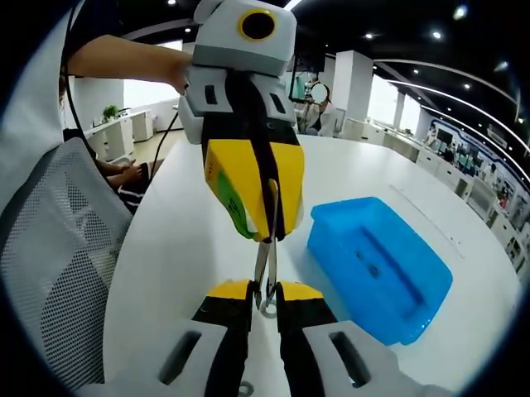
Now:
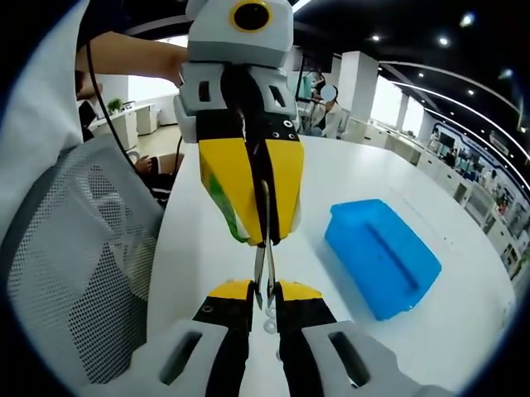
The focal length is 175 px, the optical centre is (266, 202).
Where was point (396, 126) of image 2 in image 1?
[393, 125]
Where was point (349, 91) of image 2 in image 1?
[344, 90]
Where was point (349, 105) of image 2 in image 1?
[344, 105]
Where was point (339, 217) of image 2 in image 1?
[324, 221]
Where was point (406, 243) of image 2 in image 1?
[409, 248]
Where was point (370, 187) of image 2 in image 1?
[366, 184]
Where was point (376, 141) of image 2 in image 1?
[373, 140]
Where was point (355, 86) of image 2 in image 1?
[350, 86]
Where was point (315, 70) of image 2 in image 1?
[308, 70]
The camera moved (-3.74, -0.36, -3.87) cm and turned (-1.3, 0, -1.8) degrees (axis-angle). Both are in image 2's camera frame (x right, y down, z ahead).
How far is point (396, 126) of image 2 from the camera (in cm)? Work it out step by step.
In image 1: (393, 125)
Lens distortion: too large to triangulate
Depth by eye ≈ 408.9 cm
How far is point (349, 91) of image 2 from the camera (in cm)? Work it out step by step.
In image 1: (344, 90)
Lens distortion: too large to triangulate
Depth by eye ≈ 324.2 cm
